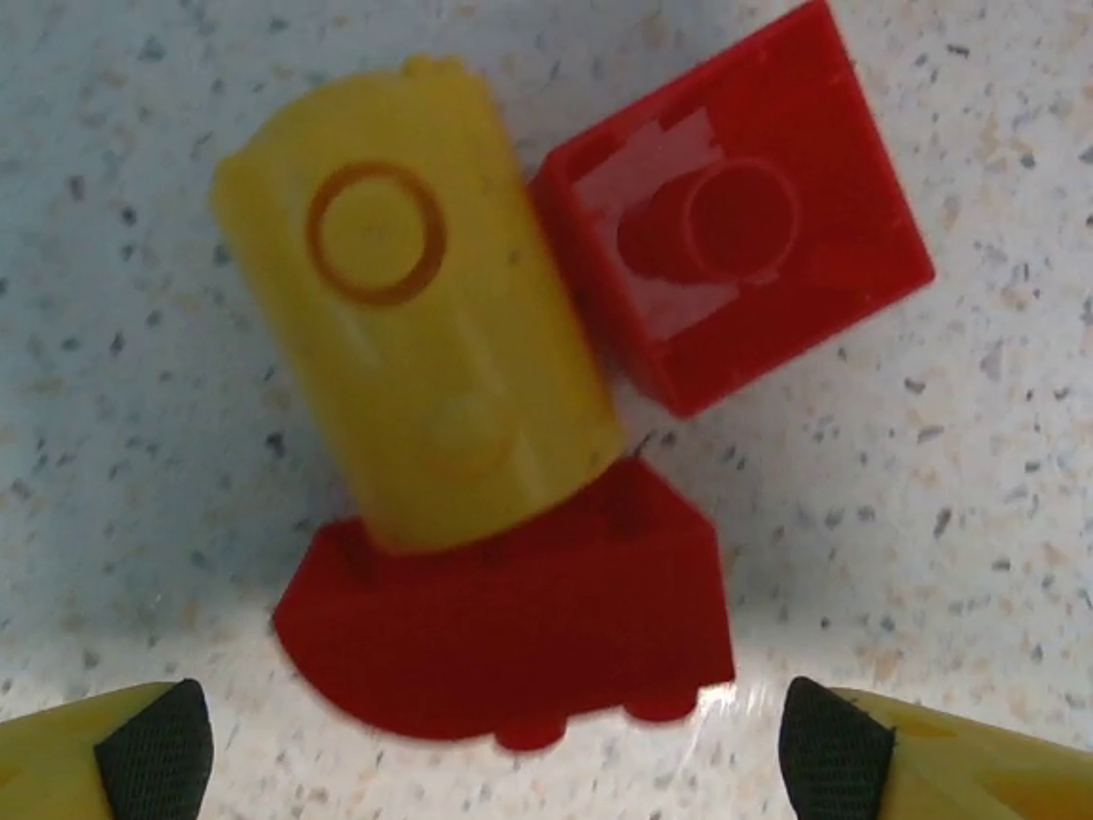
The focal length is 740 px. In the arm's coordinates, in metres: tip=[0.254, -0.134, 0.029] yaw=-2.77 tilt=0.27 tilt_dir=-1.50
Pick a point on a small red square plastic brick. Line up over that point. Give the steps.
Small red square plastic brick: at (728, 218)
Going straight down, the gripper lands at: (496, 724)
Error right in the picture: about 0.024 m
Error up in the picture: about 0.061 m
Picture right, in the arm's axes = (cos(yaw), sin(yaw)) = (cos(-2.77), sin(-2.77)) = (-0.932, -0.363)
Picture up, in the arm's axes = (-sin(yaw), cos(yaw)) = (0.363, -0.932)
Move = error right * picture right + error up * picture up = 0.024 * (-0.932, -0.363) + 0.061 * (0.363, -0.932) = (0.000, -0.066) m
Target = tip + move = (0.254, -0.134) + (0.000, -0.066) = (0.254, -0.200) m
Distance to move = sqrt(0.000^2 + (-0.066)^2) = 0.066 m
Already lined up (within 0.02 m)? 0.066 >= 0.02, so no
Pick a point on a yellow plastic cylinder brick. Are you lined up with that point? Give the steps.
Yellow plastic cylinder brick: at (376, 213)
Going straight down, the gripper lands at: (496, 724)
Error right in the picture: about -0.012 m
Error up in the picture: about 0.060 m
Picture right, in the arm's axes = (cos(yaw), sin(yaw)) = (cos(-2.77), sin(-2.77)) = (-0.932, -0.363)
Picture up, in the arm's axes = (-sin(yaw), cos(yaw)) = (0.363, -0.932)
Move = error right * picture right + error up * picture up = -0.012 * (-0.932, -0.363) + 0.060 * (0.363, -0.932) = (0.033, -0.052) m
Target = tip + move = (0.254, -0.134) + (0.033, -0.052) = (0.287, -0.186) m
Distance to move = sqrt(0.033^2 + (-0.052)^2) = 0.062 m
Lined up (within 0.02 m)? 0.062 >= 0.02, so no
